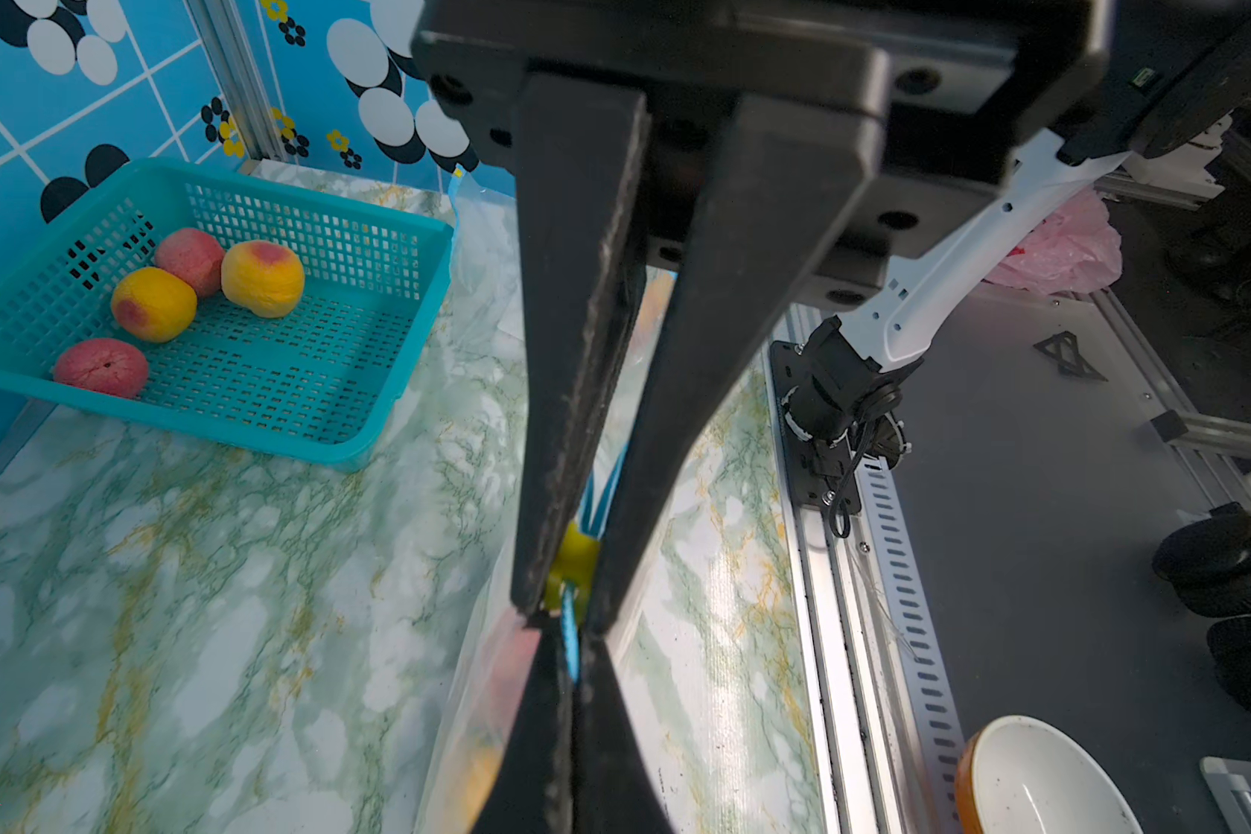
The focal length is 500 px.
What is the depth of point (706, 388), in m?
0.077
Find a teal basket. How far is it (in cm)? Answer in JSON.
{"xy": [293, 385], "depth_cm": 50.9}
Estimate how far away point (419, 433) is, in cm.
50.2
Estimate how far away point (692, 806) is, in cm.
36.3
